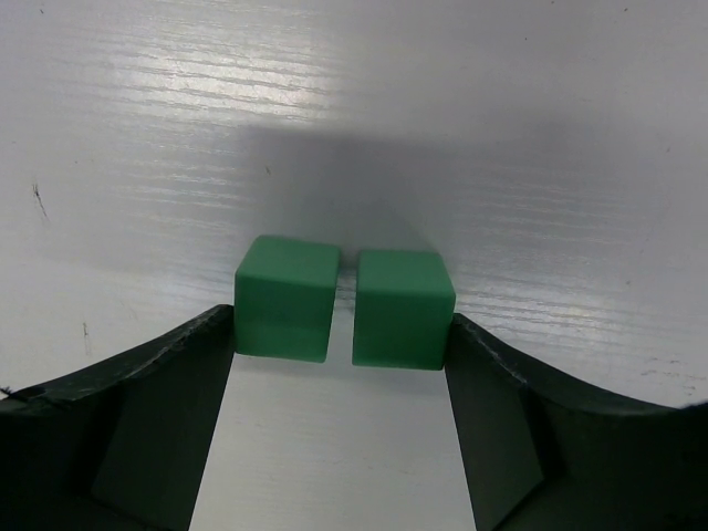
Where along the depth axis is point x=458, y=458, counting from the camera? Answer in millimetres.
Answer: 198 mm
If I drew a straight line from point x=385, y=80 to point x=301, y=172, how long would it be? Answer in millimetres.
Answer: 39 mm
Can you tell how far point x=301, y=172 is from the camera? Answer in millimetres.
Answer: 142 mm
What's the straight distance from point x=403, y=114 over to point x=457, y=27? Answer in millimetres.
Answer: 28 mm
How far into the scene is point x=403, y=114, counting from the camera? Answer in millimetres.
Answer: 134 mm
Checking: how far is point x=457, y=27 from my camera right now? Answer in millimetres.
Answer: 123 mm
